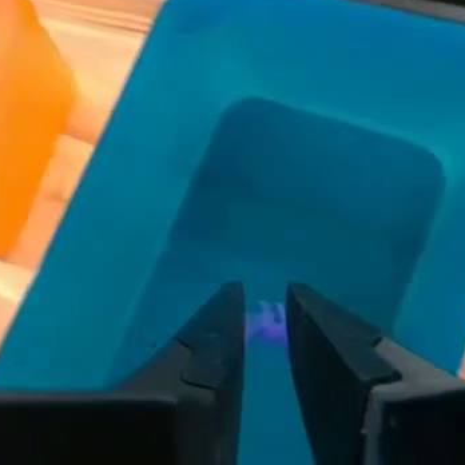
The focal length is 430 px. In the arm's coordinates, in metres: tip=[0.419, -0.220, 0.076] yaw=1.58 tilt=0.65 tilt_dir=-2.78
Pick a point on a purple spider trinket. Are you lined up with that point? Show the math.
Purple spider trinket: pixel (262, 322)
Going straight down, the gripper lands at: (303, 311)
Offset right in the image ~ -0.017 m
Offset up in the image ~ -0.005 m
Image right, in the arm's axes = (cos(yaw), sin(yaw)) = (cos(1.58), sin(1.58)) = (-0.009, 1.000)
Image up, in the arm's axes = (-sin(yaw), cos(yaw)) = (-1.000, -0.009)
Move = offset right * image right + offset up * image up = -0.017 * (-0.009, 1.000) + (-0.005) * (-1.000, -0.009) = (0.005, -0.017) m
New position = tip + move = (0.419, -0.220) + (0.005, -0.017) = (0.424, -0.237) m
Distance to move = sqrt(0.005**2 + (-0.017)**2) = 0.018 m
Lined up (within 0.02 m)? 0.018 < 0.02, so yes
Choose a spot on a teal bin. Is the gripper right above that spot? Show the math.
Teal bin: pixel (329, 185)
Going straight down, the gripper lands at: (303, 311)
Offset right in the image ~ 0.015 m
Offset up in the image ~ 0.055 m
Image right, in the arm's axes = (cos(yaw), sin(yaw)) = (cos(1.58), sin(1.58)) = (-0.009, 1.000)
Image up, in the arm's axes = (-sin(yaw), cos(yaw)) = (-1.000, -0.009)
Move = offset right * image right + offset up * image up = 0.015 * (-0.009, 1.000) + 0.055 * (-1.000, -0.009) = (-0.055, 0.015) m
New position = tip + move = (0.419, -0.220) + (-0.055, 0.015) = (0.364, -0.205) m
Distance to move = sqrt((-0.055)**2 + 0.015**2) = 0.057 m
Lined up (within 0.02 m)? 0.057 >= 0.02, so no
